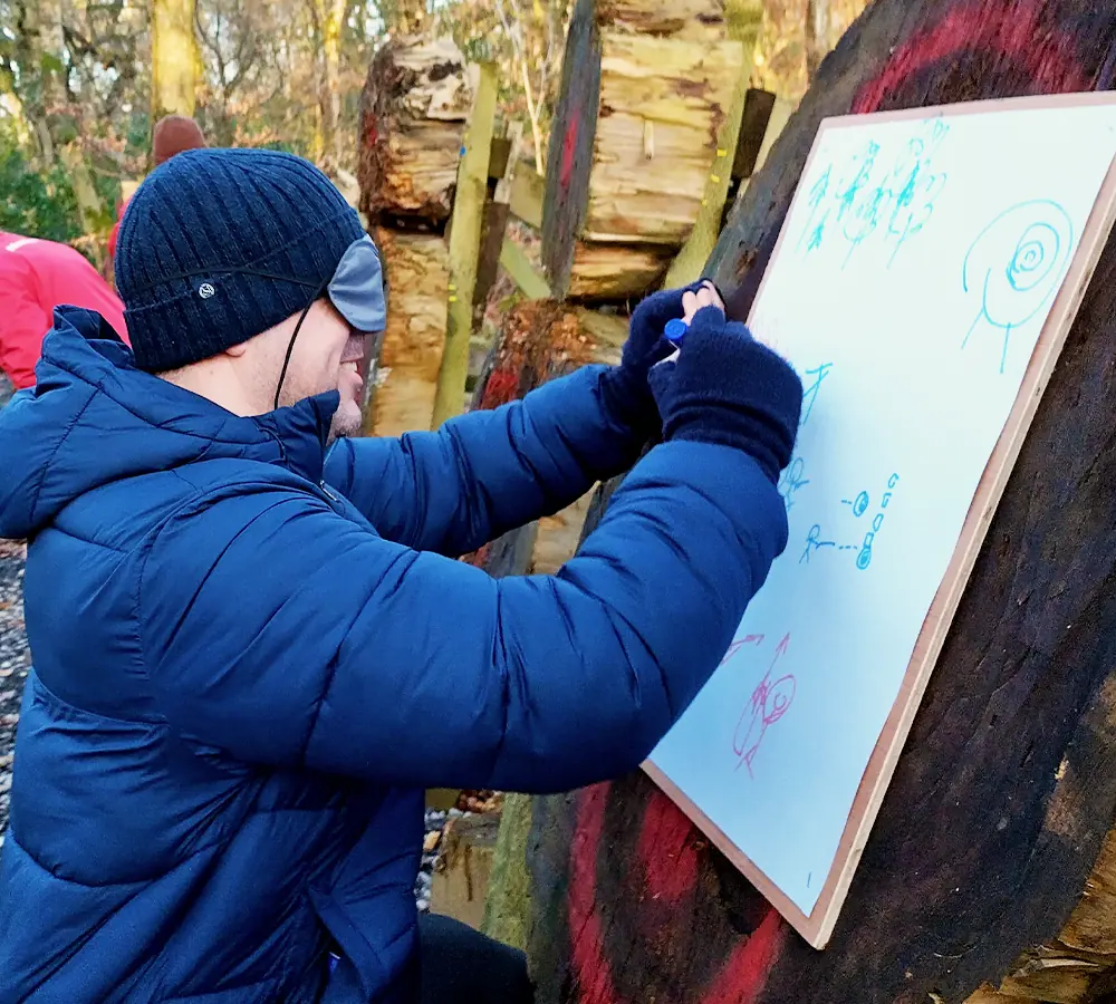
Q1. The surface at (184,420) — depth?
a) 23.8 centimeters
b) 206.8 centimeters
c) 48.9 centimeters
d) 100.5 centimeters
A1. d)

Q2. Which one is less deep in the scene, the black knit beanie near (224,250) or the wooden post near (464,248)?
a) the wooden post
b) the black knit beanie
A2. b)

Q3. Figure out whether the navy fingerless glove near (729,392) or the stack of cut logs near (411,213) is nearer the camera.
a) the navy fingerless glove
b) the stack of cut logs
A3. a)

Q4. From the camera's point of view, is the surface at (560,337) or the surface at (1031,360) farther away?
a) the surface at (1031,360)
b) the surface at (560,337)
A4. b)

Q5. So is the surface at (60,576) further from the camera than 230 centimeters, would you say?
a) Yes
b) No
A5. b)

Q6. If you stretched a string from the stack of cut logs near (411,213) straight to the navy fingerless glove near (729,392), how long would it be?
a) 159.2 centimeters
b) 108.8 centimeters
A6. a)

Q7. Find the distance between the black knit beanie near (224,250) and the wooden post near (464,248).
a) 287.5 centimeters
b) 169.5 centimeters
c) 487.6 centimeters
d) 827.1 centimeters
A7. b)

